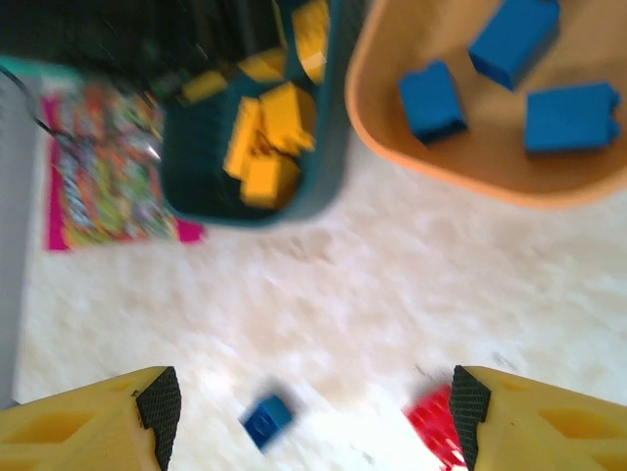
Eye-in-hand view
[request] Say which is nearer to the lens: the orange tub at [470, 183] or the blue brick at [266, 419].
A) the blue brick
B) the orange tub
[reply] B
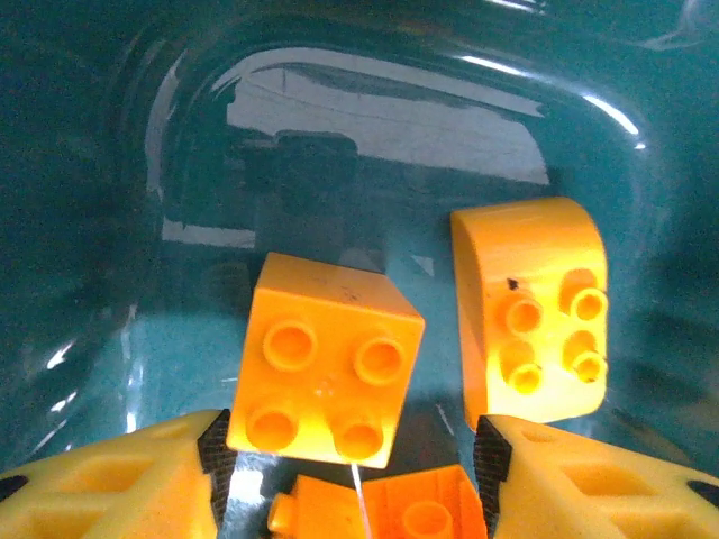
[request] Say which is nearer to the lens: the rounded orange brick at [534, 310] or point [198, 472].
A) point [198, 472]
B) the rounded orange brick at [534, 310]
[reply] A
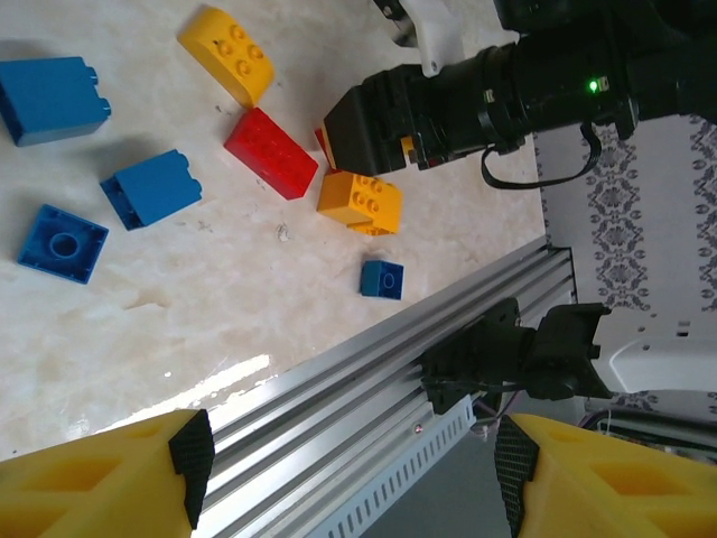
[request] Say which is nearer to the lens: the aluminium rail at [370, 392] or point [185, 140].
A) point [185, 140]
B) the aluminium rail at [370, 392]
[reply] A
